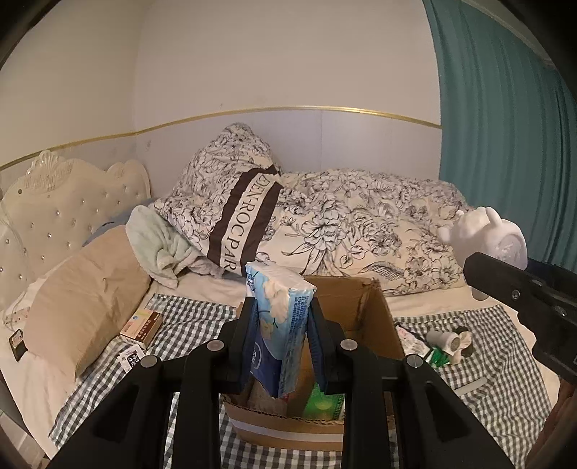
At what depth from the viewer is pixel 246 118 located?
1126 millimetres

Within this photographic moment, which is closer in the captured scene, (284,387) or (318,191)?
(284,387)

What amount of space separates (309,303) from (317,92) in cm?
126.3

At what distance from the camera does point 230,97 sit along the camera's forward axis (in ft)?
3.56

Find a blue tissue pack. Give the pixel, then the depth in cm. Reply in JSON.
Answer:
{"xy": [280, 325], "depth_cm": 10.3}

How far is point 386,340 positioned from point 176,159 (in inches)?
60.30

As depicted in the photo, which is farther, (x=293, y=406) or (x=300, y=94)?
(x=300, y=94)

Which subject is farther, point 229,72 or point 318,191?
point 229,72

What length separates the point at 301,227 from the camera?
21.82 inches

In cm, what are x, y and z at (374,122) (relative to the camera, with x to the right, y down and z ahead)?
(51.8, -68.6, 100.2)

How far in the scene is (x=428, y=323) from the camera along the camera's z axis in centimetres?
44.3

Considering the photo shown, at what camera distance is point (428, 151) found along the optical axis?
3.235 feet

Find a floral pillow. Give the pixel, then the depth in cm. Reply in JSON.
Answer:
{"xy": [230, 191], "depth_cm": 59.2}

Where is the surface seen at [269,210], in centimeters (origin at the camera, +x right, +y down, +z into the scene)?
(-2.7, -9.4, 56.8)

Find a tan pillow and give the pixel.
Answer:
(86,306)

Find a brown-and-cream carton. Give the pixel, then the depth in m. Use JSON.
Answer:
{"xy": [141, 326], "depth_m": 0.427}

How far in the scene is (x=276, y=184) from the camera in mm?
677

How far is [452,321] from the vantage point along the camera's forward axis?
422mm

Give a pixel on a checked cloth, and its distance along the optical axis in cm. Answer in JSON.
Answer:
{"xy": [195, 317], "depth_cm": 50.9}

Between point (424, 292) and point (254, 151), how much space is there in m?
0.78

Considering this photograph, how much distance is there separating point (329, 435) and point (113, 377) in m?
0.43

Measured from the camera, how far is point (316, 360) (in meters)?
0.08
